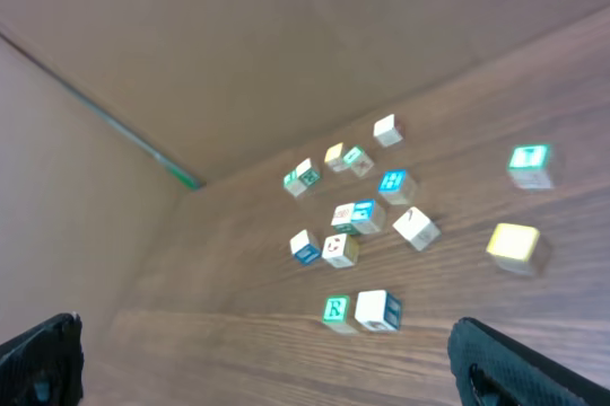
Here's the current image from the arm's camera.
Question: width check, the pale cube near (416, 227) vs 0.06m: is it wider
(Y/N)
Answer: N

